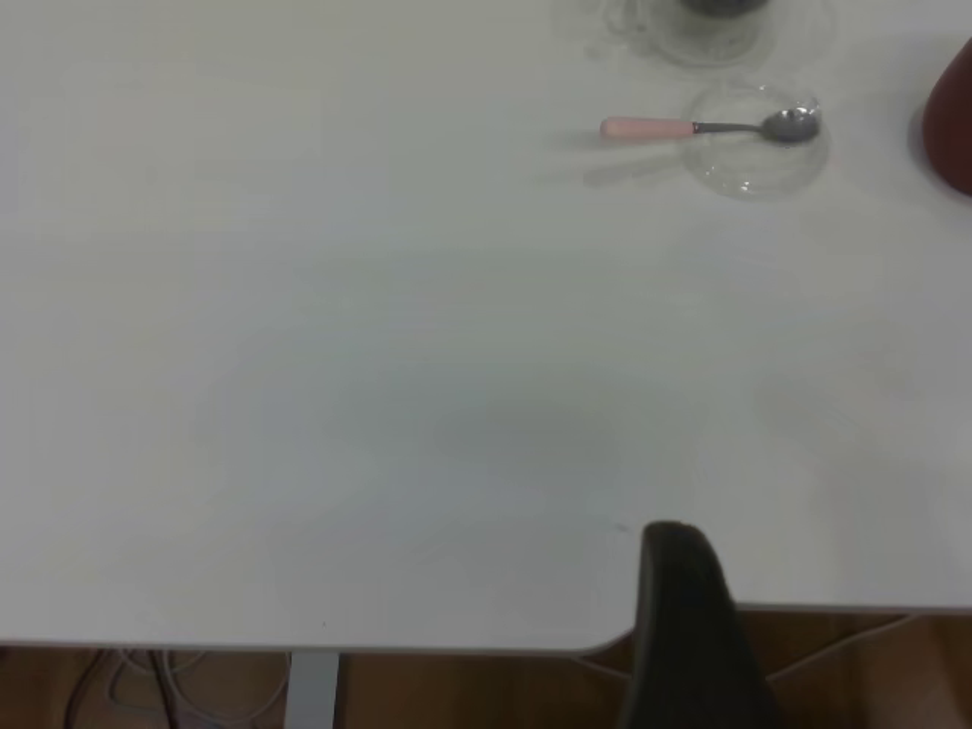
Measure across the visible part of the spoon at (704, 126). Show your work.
Physical span ~ 13.3 cm
Endpoints: (600, 126), (819, 126)
Span in the image = 819 - 600 = 219 px
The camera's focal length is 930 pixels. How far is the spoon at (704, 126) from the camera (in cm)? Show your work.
Distance from the camera = focal length * physical span / span in the image = 930 * 13.3 / 219 = 56.5 cm
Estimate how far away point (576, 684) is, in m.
1.224
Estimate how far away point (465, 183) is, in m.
0.561
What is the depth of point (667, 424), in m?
0.495
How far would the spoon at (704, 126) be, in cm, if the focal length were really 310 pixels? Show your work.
Distance from the camera = focal length * physical span / span in the image = 310 * 13.3 / 219 = 18.8 cm
